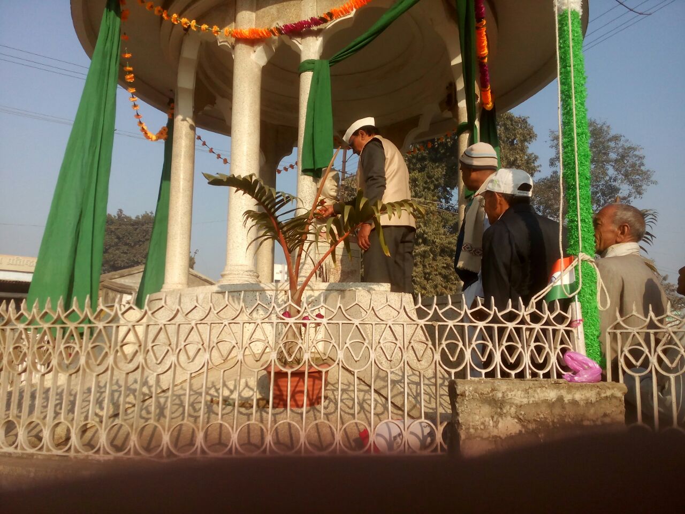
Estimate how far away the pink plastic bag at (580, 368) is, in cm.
260.2
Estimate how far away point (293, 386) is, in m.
3.396
